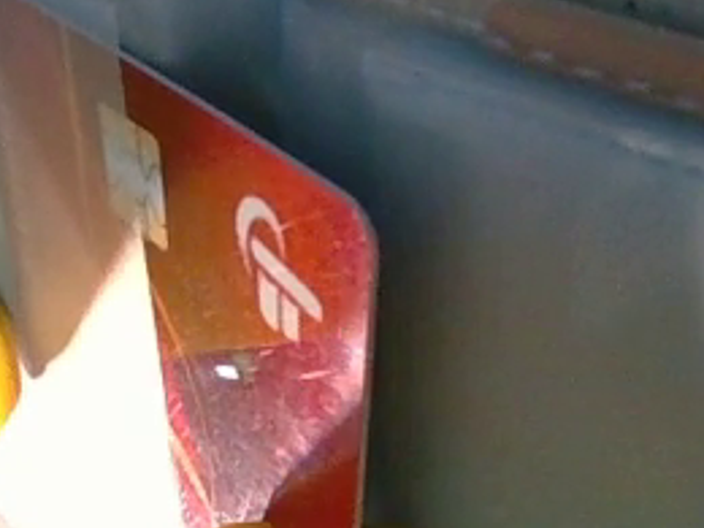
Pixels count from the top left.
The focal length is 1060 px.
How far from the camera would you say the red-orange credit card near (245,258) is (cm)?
That's 8.2 cm.
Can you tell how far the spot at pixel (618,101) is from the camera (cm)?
Roughly 6.2 cm from the viewpoint.
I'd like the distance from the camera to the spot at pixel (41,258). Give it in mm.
Looks like 111 mm.
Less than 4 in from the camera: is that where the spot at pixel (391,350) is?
yes
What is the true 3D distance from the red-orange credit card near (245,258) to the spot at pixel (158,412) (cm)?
Close to 3.1 cm.
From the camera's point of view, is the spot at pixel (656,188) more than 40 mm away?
yes
